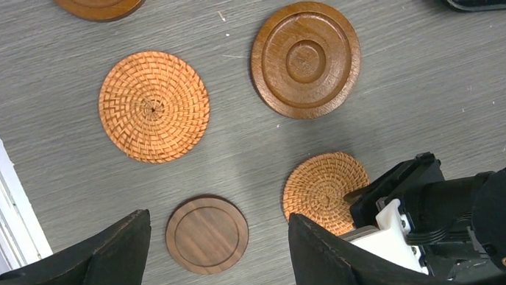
Judging by the image, how wide do you think the brown wooden coaster at pixel (207, 232) is in centimeters? Answer in JSON.
=> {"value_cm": 8.9}
Depth estimate for the woven coaster at pixel (330, 174), please. I need it in centimeters. Answer in JSON.
=> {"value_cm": 34.2}
